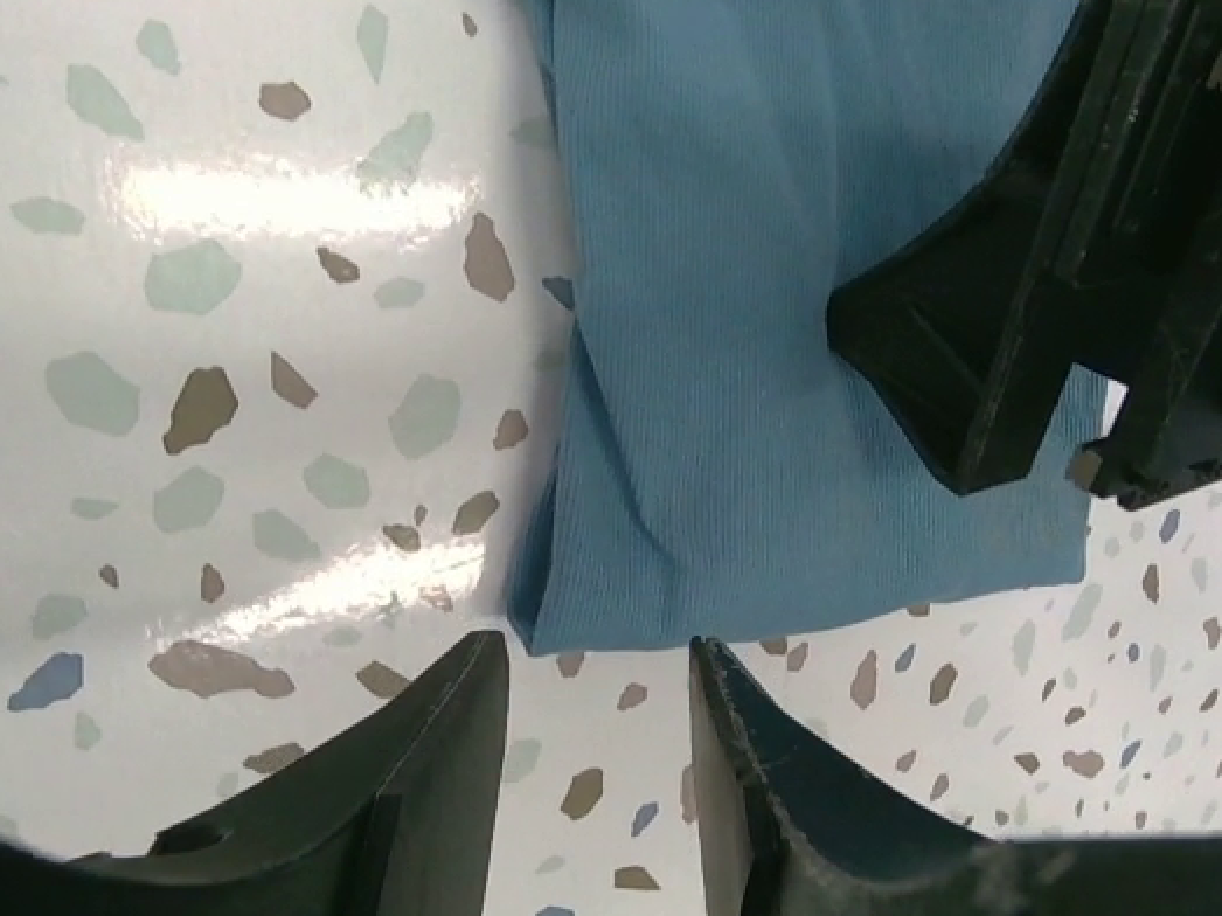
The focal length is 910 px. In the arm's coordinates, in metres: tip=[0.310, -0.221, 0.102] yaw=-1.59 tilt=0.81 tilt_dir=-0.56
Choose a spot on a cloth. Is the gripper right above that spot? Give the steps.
Cloth: pixel (774, 101)
Spot straight below the gripper: (432, 542)
Gap right in the picture ≈ 0.087 m
Gap up in the picture ≈ 0.111 m
Picture right, in the arm's axes = (cos(yaw), sin(yaw)) = (cos(-1.59), sin(-1.59)) = (-0.019, -1.000)
Picture up, in the arm's axes = (-sin(yaw), cos(yaw)) = (1.000, -0.019)
Move = gap right × picture right + gap up × picture up = 0.087 × (-0.019, -1.000) + 0.111 × (1.000, -0.019) = (0.109, -0.089) m
New position = tip + move = (0.310, -0.221) + (0.109, -0.089) = (0.419, -0.310) m
Distance to move = √(0.109² + (-0.089)²) = 0.141 m
Lined up (within 0.02 m)? 0.141 ≥ 0.02, so no
